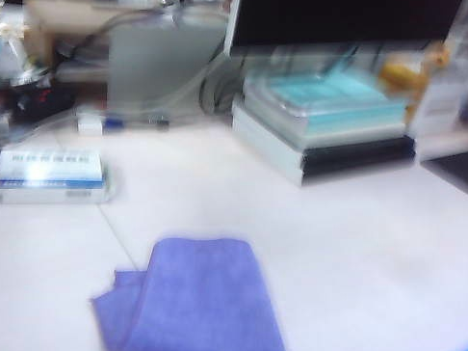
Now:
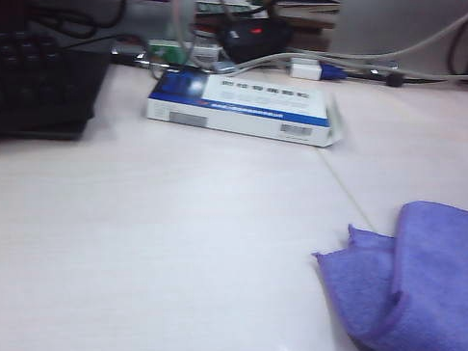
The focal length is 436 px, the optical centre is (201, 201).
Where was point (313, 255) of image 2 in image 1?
[88, 300]
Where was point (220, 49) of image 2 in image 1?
[10, 119]
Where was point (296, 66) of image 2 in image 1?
[81, 126]
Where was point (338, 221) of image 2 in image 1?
[109, 265]
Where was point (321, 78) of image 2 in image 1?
[103, 133]
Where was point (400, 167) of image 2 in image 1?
[160, 208]
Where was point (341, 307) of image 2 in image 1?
[105, 334]
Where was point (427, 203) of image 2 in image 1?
[170, 239]
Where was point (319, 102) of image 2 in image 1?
[96, 165]
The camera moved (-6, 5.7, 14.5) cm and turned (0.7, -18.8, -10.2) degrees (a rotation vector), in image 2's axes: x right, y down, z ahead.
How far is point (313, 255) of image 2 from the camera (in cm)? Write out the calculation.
Match in image 1: (88, 300)
Lens distortion: small
Corrected for the turn = (88, 300) rotated by (-0.7, 18.8, 10.2) degrees = (217, 294)
Disparity in x = 217 − 313 = -96 px
Pixels from centre = 217 − 201 = 16 px
Depth = (focal length × move right − pixels from centre × move ahead) ÷ disparity = (436 × (-6) − 16 × 14.5) ÷ (-96) = (-2616 − 232) ÷ (-96) = -2848 ÷ (-96) = 29.7 cm
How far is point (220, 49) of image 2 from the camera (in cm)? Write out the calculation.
Match in image 1: (10, 119)
Lens distortion: small
Corrected for the turn = (10, 119) rotated by (-0.7, 18.8, 10.2) degrees = (179, 113)
Disparity in y = 113 − 49 = 64 px
Pixels from centre = 113 − 201 = -88 px
Depth = (focal length × move down − pixels from centre × move ahead) ÷ disparity = (436 × 5.7 − (-88) × 14.5) ÷ 64 = (2485.2 − (-1276)) ÷ 64 = 3761.2 ÷ 64 = 58.8 cm
